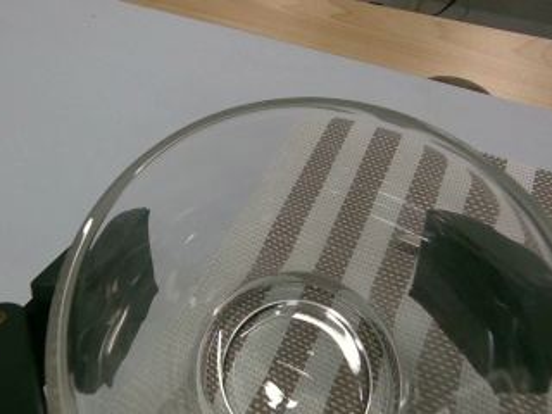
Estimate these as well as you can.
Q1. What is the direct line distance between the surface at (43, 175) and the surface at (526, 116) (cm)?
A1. 23 cm

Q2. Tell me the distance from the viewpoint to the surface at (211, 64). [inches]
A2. 8 in

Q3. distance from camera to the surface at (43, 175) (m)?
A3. 0.17 m

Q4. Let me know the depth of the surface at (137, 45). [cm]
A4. 23 cm

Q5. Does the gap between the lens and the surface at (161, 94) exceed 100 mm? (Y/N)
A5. Y

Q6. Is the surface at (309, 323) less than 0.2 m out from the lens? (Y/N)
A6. Y

